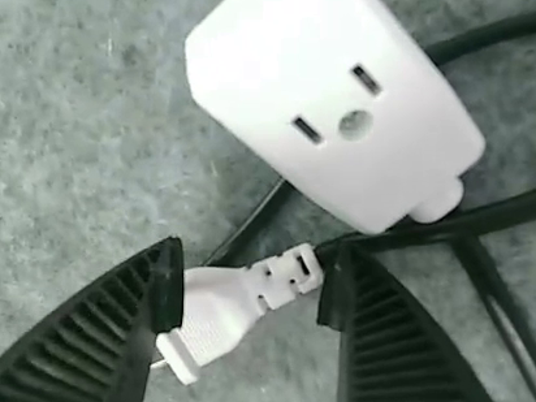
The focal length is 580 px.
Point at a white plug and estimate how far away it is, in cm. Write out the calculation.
Location: (303, 64)
Edge pixels: (274, 167), (407, 35)
Size in pixels = sqrt((407 - 274)^2 + (167 - 35)^2) = 187 px
Real size: about 2.9 cm
Depth = focal length * real size / size in pixels = 580 * 2.9 / 187 = 9.0 cm
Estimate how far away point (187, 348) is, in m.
0.13
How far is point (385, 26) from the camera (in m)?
0.09
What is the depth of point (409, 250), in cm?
12.2
